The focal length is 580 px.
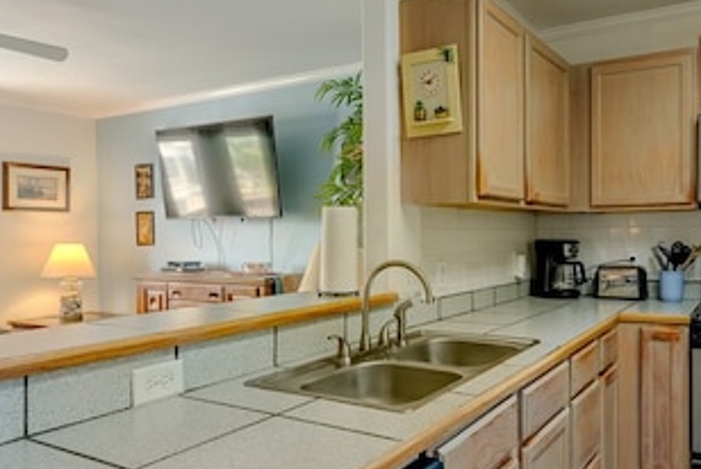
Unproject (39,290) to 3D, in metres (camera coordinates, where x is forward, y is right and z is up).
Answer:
(5.84, -2.69, -0.50)

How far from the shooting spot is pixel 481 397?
1320 millimetres

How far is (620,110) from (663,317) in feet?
3.62

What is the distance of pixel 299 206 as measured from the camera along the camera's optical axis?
4.75m

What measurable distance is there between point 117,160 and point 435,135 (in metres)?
4.69

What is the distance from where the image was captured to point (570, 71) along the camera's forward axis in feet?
9.76

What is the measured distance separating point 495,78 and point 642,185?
43.4 inches

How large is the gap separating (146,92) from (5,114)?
129 cm

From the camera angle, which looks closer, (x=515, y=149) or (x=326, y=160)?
(x=515, y=149)

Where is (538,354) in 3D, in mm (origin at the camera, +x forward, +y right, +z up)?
(1719, 595, -373)

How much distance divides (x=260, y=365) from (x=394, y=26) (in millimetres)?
1352

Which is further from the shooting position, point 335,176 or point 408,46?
point 335,176

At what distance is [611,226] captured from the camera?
3094 millimetres

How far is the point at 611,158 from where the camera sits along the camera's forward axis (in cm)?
279

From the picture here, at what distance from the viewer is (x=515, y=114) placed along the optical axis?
2.34 metres

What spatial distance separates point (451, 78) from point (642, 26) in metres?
1.67

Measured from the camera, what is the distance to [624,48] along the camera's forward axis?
10.0 ft

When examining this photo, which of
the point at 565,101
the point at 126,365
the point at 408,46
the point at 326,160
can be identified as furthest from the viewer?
the point at 326,160

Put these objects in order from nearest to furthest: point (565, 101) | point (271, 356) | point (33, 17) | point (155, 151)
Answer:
point (271, 356) → point (565, 101) → point (33, 17) → point (155, 151)

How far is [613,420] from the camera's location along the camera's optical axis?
2.35 metres

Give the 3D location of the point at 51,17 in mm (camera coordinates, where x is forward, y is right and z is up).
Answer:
(3553, -1576, 1192)

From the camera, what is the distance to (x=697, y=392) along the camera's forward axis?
7.13 ft

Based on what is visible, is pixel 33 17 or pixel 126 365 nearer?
pixel 126 365
